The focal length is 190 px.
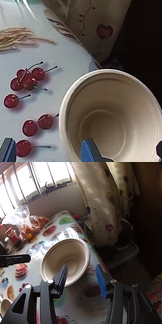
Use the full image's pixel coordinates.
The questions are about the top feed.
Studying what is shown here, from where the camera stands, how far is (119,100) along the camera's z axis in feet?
0.756

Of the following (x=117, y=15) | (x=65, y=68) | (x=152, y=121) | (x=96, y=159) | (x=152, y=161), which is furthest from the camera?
(x=117, y=15)

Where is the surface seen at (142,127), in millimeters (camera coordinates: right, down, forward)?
(79, 57, 222)

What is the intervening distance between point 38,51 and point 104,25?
9.83 inches

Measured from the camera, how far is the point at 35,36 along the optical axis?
0.264 meters

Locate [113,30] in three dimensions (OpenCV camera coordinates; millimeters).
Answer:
(86, -130, 461)

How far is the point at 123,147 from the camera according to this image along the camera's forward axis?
0.223 m

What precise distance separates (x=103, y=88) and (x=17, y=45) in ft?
0.435

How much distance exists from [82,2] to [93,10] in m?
0.033

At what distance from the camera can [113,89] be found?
22.3cm

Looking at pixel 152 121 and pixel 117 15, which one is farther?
pixel 117 15

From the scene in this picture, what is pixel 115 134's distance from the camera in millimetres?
230

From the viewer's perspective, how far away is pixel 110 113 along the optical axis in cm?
23.8

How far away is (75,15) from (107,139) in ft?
1.000

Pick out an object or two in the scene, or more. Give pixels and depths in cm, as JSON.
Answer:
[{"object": "beige paper bowl", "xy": [113, 123], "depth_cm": 23.5}]

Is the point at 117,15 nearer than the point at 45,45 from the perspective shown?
No

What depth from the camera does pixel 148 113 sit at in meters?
0.218

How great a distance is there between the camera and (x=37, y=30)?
272 mm
